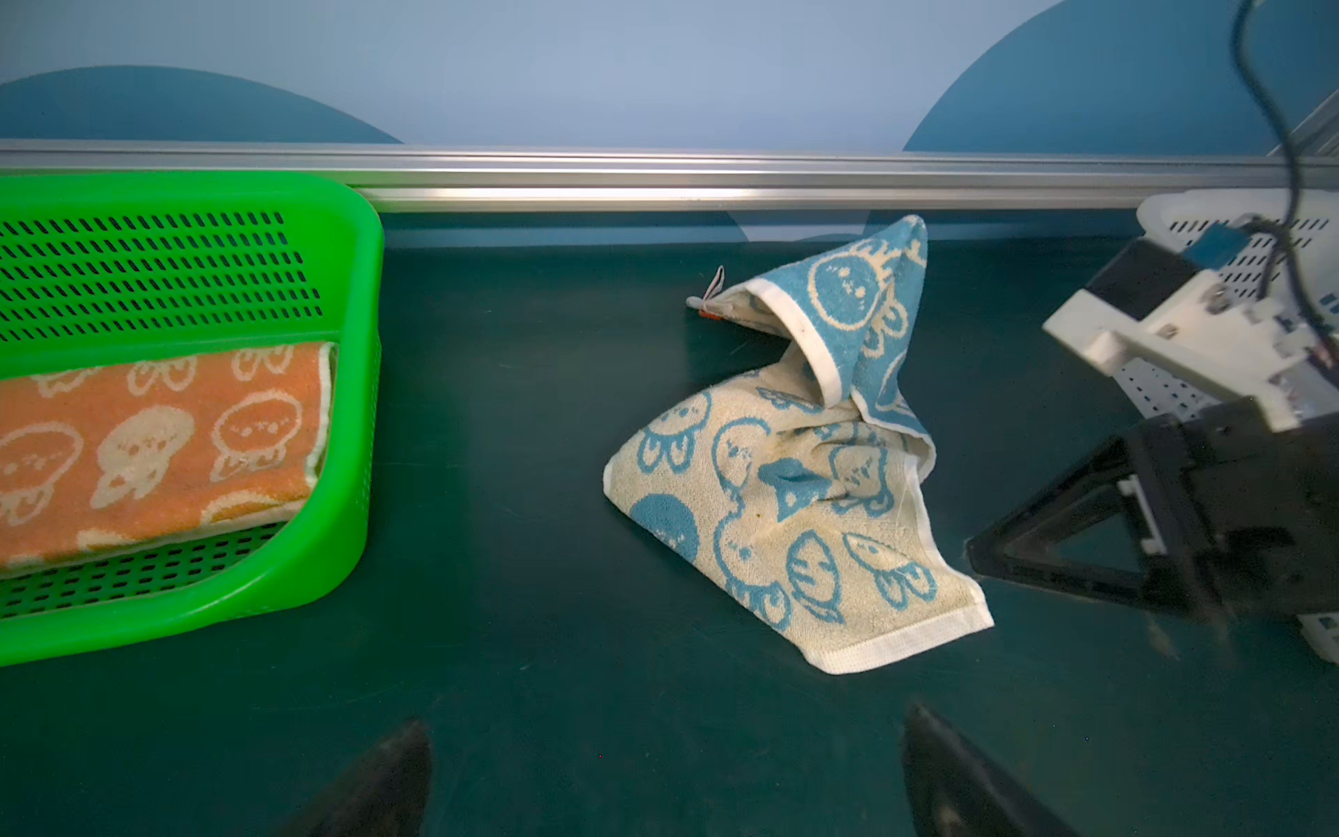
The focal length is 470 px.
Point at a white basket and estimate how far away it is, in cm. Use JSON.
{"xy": [1174, 216], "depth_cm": 33.2}
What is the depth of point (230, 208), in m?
0.281
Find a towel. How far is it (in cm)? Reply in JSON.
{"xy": [774, 475], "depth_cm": 29.4}
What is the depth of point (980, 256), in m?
0.459
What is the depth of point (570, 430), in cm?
32.3
